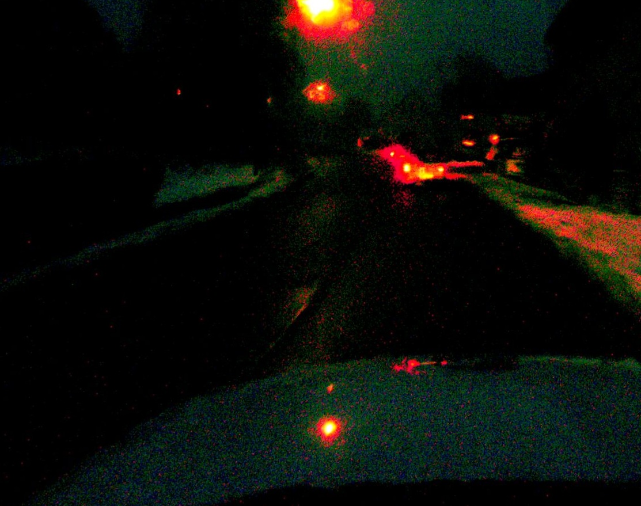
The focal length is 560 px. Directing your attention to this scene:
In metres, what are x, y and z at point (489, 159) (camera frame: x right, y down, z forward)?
(8.58, -4.60, 28.05)

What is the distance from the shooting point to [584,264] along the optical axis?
649 cm

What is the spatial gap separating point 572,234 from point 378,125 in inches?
2580

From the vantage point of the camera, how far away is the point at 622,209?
10.4 meters

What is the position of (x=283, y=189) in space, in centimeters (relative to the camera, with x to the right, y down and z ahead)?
(-126, -209, 1957)

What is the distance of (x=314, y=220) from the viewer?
12.4 m

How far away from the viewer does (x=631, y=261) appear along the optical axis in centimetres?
644

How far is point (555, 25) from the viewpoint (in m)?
19.9

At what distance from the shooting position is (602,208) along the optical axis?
447 inches

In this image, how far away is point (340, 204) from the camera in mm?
15019

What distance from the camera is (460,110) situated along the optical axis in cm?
5621

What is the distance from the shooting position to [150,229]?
1034 centimetres

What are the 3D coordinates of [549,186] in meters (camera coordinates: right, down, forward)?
(6.94, -1.85, 16.36)
